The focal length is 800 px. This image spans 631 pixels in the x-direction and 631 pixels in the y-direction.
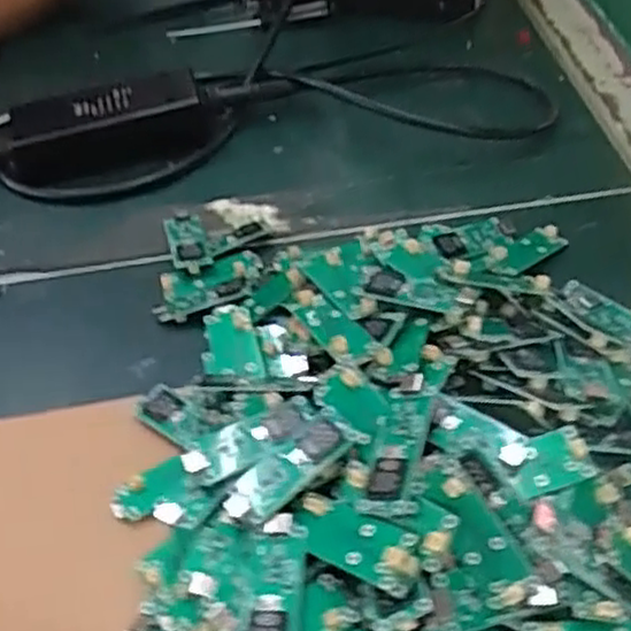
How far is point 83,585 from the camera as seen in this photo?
1.263ft

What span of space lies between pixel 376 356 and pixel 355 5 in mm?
363

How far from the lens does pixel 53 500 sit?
0.38 m

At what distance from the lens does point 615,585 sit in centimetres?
25.5

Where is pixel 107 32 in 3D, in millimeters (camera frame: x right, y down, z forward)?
(-156, -213, 606)

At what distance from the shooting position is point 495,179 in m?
0.46

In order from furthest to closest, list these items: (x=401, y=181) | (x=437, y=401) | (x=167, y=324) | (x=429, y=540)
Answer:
(x=401, y=181), (x=167, y=324), (x=437, y=401), (x=429, y=540)

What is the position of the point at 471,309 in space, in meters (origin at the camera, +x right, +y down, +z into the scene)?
(0.064, -0.002, 0.325)

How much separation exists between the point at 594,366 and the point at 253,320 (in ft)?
0.48

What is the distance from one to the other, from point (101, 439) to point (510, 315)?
192mm

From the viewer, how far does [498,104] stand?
1.649 ft

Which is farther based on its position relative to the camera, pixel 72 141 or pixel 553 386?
pixel 72 141

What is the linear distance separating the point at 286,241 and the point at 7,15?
33.1 cm

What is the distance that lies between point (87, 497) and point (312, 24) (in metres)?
0.38

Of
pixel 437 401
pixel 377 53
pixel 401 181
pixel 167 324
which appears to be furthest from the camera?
pixel 377 53

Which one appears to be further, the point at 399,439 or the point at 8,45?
the point at 8,45

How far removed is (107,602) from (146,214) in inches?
8.01

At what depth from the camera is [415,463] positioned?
26.9 cm

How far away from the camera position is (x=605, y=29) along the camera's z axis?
0.56 metres

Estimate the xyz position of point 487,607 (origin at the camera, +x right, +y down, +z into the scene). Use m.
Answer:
(0.056, 0.094, 0.260)

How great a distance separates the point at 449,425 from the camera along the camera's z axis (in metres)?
0.29

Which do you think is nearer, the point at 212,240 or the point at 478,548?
the point at 478,548

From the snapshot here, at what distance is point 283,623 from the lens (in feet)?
0.87
